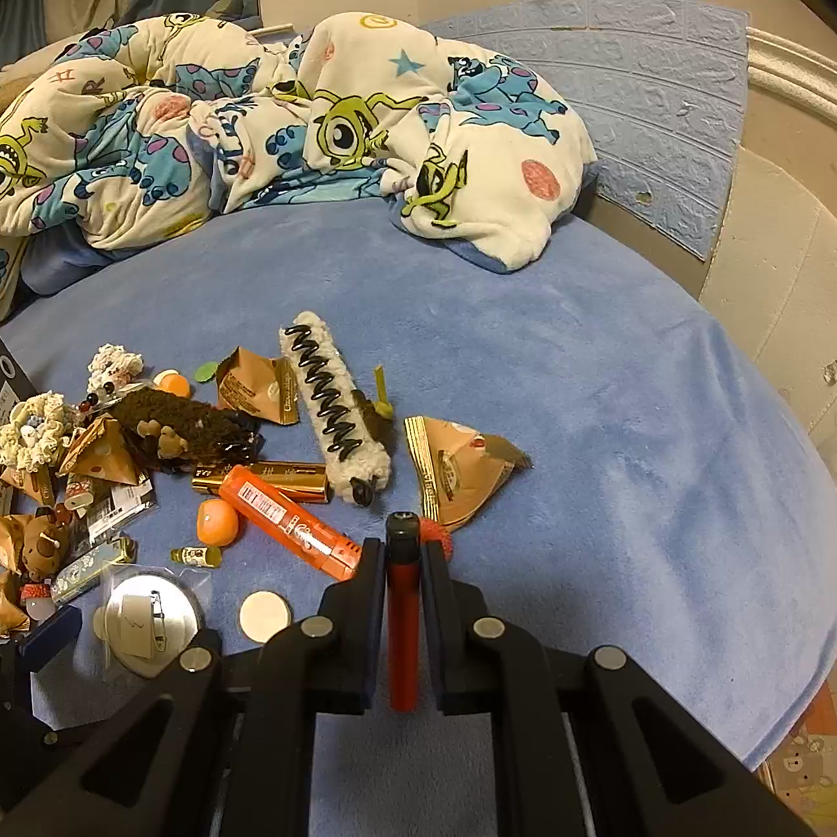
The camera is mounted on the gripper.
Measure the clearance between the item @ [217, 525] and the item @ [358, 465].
approx. 5.0 cm
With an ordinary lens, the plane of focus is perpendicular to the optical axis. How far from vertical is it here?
approx. 50°
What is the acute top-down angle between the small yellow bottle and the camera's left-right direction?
approx. 10°
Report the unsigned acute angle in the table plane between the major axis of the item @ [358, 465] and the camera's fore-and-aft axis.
approx. 20°
